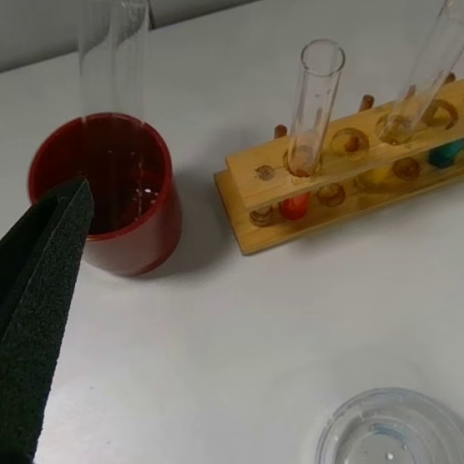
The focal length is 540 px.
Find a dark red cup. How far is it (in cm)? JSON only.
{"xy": [104, 148], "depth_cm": 33.6}
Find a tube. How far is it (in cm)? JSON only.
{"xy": [460, 14], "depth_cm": 23.0}
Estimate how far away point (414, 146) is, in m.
0.315
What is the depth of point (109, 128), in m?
0.324
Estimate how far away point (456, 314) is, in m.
0.365
